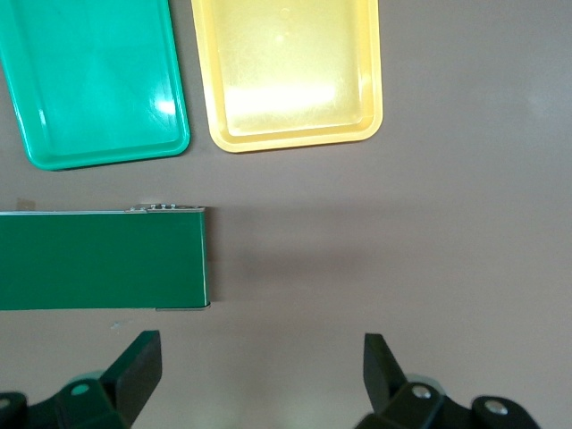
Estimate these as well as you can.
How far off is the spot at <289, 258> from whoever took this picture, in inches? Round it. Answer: I'd say 23 in.
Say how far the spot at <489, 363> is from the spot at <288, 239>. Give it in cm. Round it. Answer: Straight line: 45 cm.
